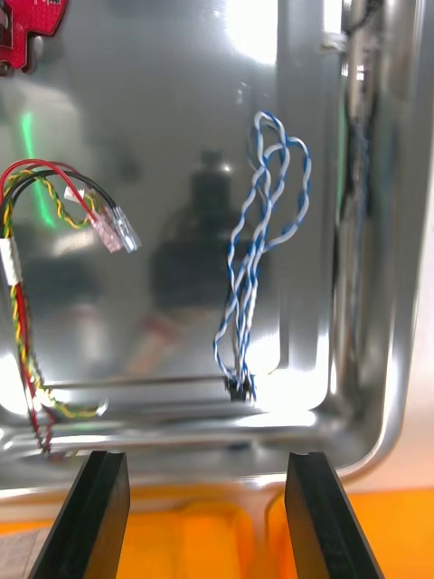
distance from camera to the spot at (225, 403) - 20.8 centimeters
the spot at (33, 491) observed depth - 19.3 centimeters
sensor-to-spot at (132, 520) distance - 22.5 centimeters
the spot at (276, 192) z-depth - 17.4 centimeters
